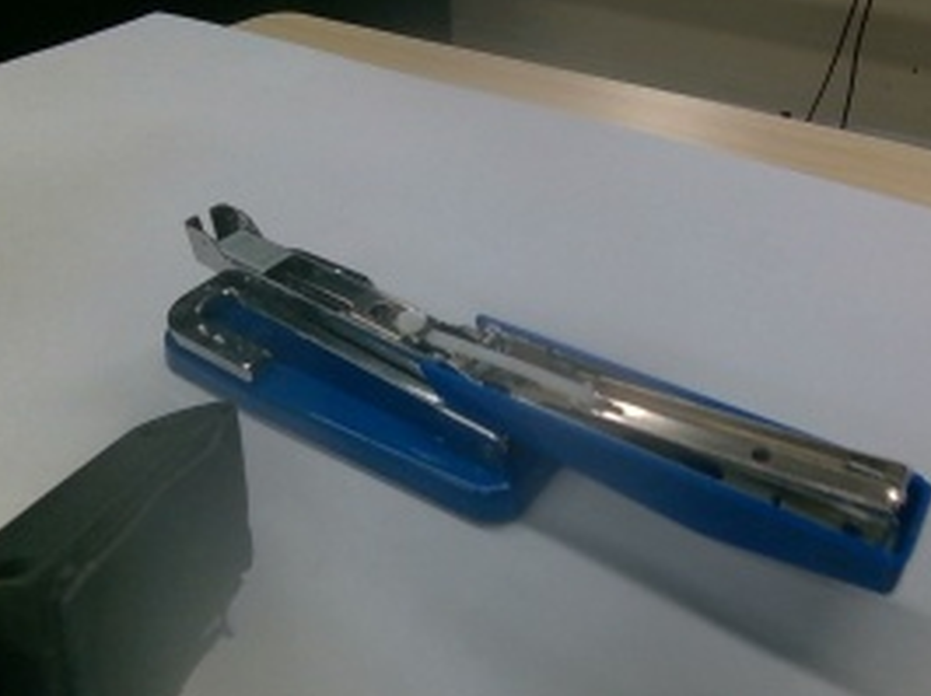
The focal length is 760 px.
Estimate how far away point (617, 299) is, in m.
0.257
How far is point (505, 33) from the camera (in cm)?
155.4
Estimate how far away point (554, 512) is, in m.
0.191
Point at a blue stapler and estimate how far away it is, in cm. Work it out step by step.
Pixel: (456, 407)
Edges: (499, 518), (564, 348)
Size in the image = √((564 − 499)² + (518 − 348)²) = 182 px
Actual size ≈ 4.4 cm
Distance = focal length × actual size ÷ size in the image = 760 × 4.4 ÷ 182 = 18.4 cm
